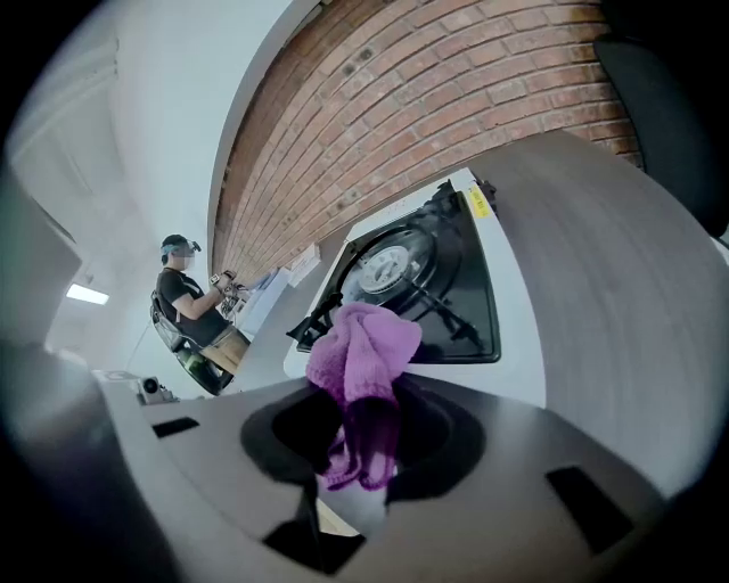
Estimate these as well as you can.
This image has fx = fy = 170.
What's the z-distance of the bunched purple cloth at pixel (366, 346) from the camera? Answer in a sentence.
Measured from the camera, the bunched purple cloth at pixel (366, 346) is 7.6 centimetres away.
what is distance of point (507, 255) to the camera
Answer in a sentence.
In camera coordinates, point (507, 255) has a depth of 10.2 centimetres.
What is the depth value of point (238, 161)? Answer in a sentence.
The camera is separated from point (238, 161) by 66.3 centimetres.
